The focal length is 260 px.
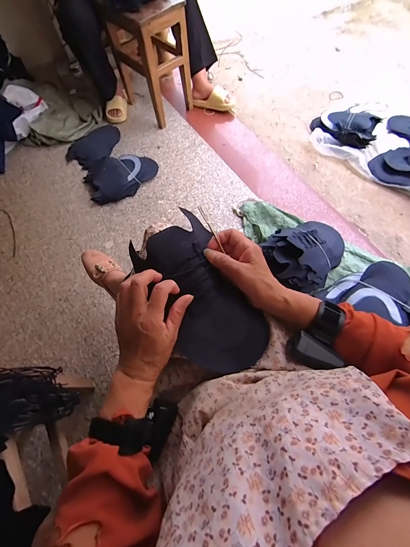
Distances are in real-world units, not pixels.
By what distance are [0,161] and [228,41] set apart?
5.412 ft

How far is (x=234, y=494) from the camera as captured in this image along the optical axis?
19.8 centimetres

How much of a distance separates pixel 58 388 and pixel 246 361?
462 millimetres

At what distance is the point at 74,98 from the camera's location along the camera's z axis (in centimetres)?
138.9

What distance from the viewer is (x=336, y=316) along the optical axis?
0.351 metres

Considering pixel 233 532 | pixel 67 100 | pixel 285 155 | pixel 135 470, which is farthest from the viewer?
pixel 67 100

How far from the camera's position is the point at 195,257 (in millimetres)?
375

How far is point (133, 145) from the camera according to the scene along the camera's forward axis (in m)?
1.259

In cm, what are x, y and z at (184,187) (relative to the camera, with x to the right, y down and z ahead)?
(-9.0, -37.2, 113.3)

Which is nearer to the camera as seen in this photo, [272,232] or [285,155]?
[272,232]

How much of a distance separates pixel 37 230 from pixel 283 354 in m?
1.113

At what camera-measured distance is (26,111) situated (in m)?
1.230

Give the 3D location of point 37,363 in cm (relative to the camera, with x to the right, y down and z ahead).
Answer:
(-54.5, 29.2, 84.6)

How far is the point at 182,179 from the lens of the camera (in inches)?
45.49

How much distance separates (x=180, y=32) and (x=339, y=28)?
1.712m

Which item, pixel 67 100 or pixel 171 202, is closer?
pixel 171 202

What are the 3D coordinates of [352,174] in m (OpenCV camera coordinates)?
(0.680, -0.455, 1.203)

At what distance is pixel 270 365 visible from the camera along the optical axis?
349 millimetres

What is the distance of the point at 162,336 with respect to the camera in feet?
1.064

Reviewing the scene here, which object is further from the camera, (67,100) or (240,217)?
(67,100)

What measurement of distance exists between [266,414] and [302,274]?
0.656 meters

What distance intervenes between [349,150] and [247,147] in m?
0.476

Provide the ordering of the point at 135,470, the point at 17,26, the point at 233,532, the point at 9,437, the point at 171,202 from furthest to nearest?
the point at 17,26 → the point at 171,202 → the point at 9,437 → the point at 135,470 → the point at 233,532
